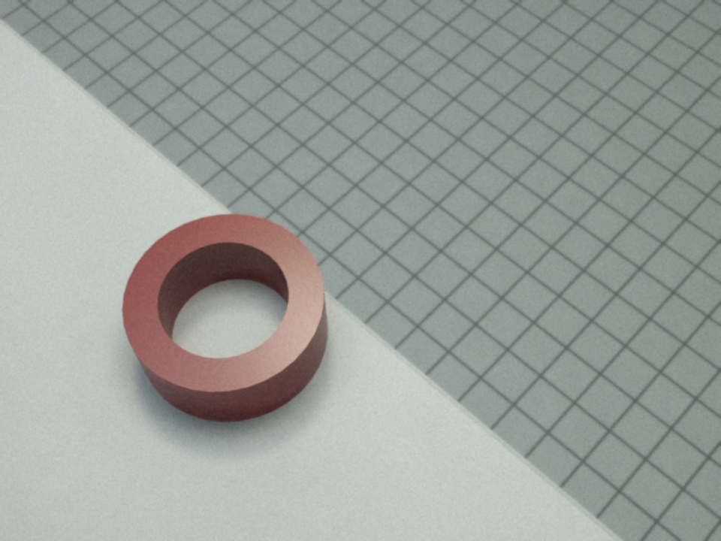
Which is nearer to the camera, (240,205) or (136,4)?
(240,205)

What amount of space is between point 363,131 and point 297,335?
1103 millimetres

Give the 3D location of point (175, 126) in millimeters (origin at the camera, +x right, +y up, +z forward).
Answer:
(-251, 195, 1327)

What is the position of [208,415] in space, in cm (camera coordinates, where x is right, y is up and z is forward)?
(-3.7, -3.5, 23.9)

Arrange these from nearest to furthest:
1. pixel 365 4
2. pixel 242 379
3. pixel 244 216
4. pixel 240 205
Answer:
pixel 242 379 < pixel 244 216 < pixel 240 205 < pixel 365 4

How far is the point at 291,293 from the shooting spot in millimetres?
238

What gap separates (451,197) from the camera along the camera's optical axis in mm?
1259

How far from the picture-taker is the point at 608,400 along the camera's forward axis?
111.5 cm

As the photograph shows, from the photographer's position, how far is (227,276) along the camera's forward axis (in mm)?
260

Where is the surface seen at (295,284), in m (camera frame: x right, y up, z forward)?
(-0.016, -0.003, 0.239)

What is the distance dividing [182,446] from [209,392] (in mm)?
22

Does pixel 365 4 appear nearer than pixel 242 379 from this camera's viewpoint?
No

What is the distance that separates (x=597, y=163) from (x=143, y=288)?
111.3 cm

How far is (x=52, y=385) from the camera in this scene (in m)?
0.248

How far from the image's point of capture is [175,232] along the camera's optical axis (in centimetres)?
24.7

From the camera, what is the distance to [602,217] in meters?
1.239

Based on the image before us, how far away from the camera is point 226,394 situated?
22.7cm

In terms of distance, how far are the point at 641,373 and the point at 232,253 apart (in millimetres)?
958

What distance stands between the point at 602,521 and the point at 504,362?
0.682ft

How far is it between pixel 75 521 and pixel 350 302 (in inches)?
37.69

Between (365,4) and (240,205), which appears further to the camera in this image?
(365,4)

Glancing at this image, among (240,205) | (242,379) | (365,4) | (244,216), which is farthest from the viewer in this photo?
(365,4)

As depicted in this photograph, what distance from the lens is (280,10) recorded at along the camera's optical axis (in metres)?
1.430
